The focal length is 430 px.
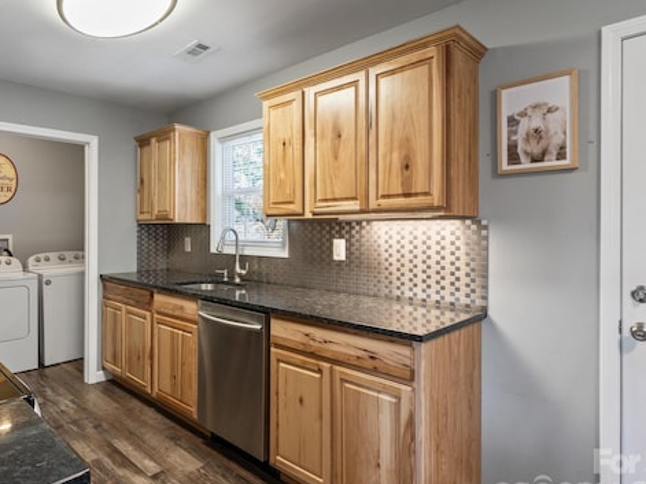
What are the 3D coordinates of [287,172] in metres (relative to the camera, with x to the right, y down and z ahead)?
(-0.22, -0.41, 2.52)

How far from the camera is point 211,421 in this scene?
8.24 feet

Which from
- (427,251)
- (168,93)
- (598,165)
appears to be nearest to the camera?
(598,165)

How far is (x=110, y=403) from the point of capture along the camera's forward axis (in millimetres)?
3157

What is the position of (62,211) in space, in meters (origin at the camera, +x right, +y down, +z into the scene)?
(-3.13, -0.36, 4.96)

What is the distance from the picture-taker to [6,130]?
10.2 feet

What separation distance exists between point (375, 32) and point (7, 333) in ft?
12.7

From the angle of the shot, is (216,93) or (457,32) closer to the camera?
(457,32)

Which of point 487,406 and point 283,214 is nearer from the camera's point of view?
point 487,406

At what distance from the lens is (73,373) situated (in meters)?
3.77

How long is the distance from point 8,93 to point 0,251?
203 cm

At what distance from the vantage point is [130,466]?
2304mm

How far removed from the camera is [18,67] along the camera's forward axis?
285 cm

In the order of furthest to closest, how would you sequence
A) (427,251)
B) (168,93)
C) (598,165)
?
(168,93), (427,251), (598,165)

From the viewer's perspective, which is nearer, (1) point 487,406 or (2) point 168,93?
(1) point 487,406

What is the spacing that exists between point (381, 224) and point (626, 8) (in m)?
1.37

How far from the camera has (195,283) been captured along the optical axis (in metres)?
3.26

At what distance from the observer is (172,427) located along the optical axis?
2818 mm

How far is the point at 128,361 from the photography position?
3312mm

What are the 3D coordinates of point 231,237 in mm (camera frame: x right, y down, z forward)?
(-745, -34, 3414)

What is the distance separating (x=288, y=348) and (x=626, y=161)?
1619 millimetres

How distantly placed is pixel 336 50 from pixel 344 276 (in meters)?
1.43

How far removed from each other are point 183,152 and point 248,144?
1.91 ft
